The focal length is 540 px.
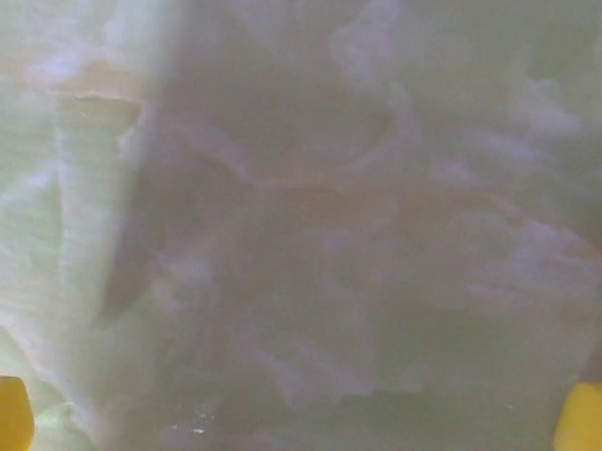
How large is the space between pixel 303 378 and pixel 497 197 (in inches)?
1.82

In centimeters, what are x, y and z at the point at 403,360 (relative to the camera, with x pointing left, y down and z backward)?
(-1.8, 2.4, -9.6)

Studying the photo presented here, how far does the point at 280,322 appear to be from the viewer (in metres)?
0.10

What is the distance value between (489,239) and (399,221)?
0.01 metres

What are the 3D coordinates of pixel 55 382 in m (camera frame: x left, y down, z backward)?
(0.047, 0.030, -0.103)

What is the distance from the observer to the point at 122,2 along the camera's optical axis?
0.304 feet

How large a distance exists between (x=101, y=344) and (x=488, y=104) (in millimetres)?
81

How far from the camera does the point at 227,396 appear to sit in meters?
0.10

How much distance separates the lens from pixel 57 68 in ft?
0.31

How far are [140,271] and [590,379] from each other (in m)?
0.08

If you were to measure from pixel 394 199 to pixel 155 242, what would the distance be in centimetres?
4.3

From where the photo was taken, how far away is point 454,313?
94 mm

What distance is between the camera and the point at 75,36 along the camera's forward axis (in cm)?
9.4

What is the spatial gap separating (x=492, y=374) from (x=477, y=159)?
3.7cm

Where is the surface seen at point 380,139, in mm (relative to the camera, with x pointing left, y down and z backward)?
(-13, -14, -91)

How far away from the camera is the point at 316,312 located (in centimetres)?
9.6

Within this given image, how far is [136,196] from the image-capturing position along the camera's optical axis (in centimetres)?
9.7

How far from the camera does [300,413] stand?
0.10 meters
